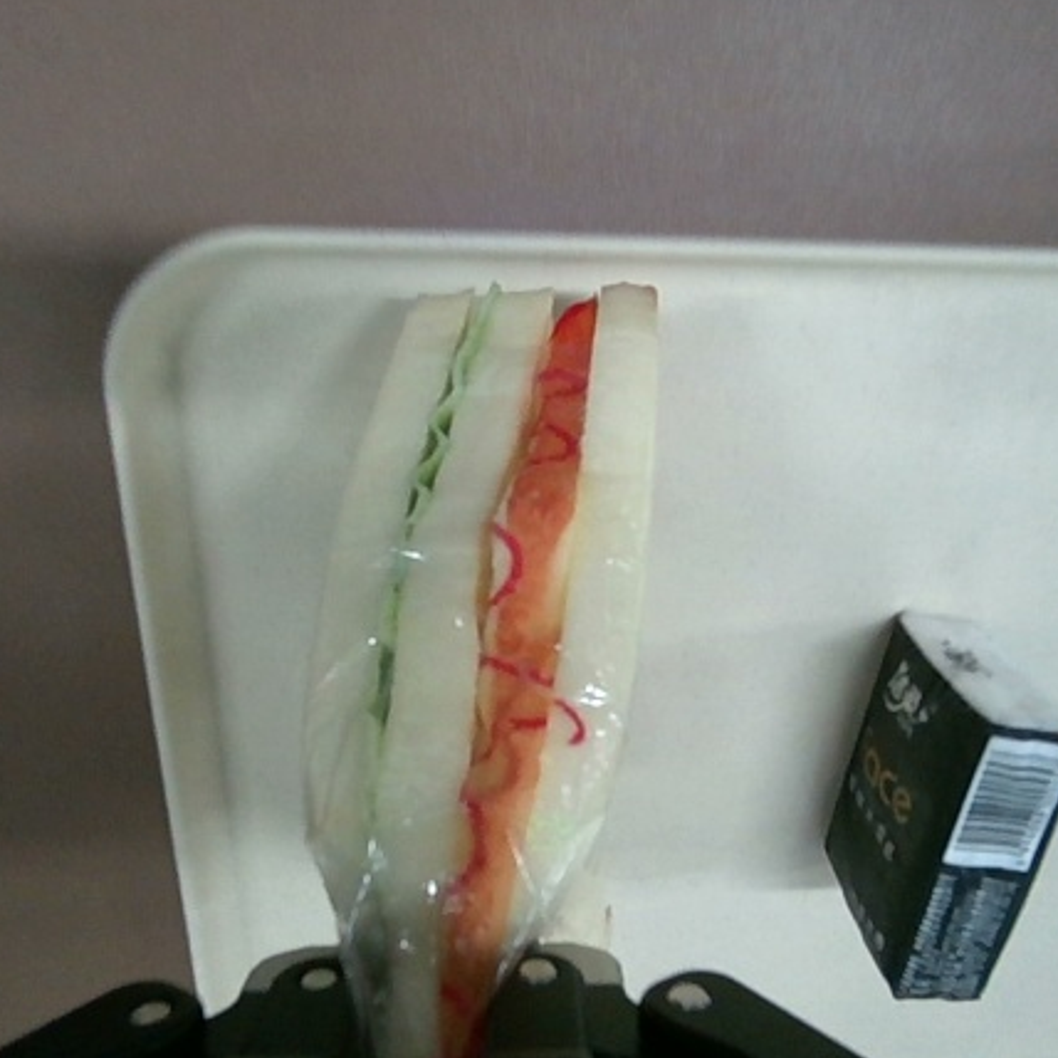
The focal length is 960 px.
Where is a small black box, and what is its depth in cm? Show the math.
Pixel: (955, 804)
Edges: (888, 979), (997, 661)
Size in the image = sqrt((997 - 888)^2 + (979 - 661)^2) = 336 px
Physical size: about 7.7 cm
Distance from the camera = focal length * physical size / size in the image = 960 * 7.7 / 336 = 22.0 cm
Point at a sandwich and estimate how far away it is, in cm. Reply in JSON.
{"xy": [493, 700], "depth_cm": 12.9}
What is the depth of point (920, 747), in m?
0.218
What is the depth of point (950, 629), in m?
0.240
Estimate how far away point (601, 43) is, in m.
0.199
